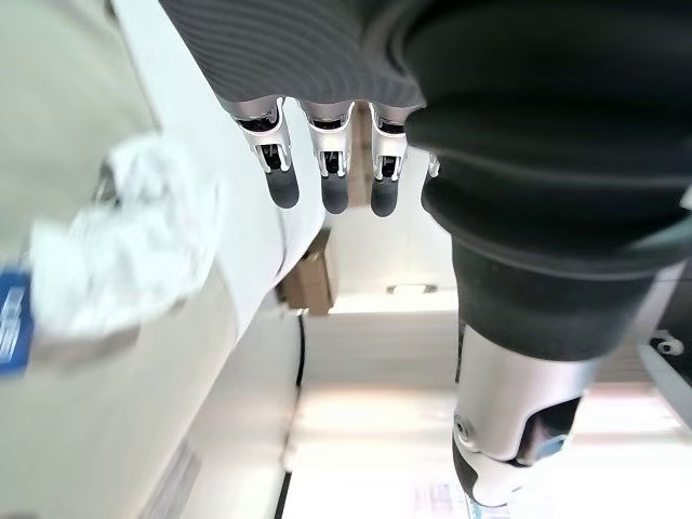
Need depth of point (190, 287) from the camera. Give it in cm. Use a full sentence. Point (190, 287) sits 54.3cm from the camera.
How long would a straight line from point (163, 183) to point (376, 80) be (cm)? Use a full sentence. The straight-line distance between point (163, 183) and point (376, 80) is 44.3cm.
is the camera less than 20cm away from point (134, 270) no
What is the true 3D distance from point (80, 294) to point (134, 270) (cm)? Use a full sentence. The segment joining point (80, 294) and point (134, 270) has a length of 5.6cm.
Can you tell how far point (57, 146) is from the camera (cm)? Use a full sentence. The camera is separated from point (57, 146) by 32.4cm.
From where this photo was taken, how far away is point (190, 35) (cm)? Use a full sentence. The camera sees point (190, 35) at a depth of 7.6cm.
Point (80, 294) or point (163, 183), farther from camera? Use a full sentence. Between point (80, 294) and point (163, 183), the one lying at greater depth is point (163, 183).
Give the depth of point (376, 80) relative to the camera. Give it in cm. Use a full sentence. The estimated depth of point (376, 80) from the camera is 7.4cm.
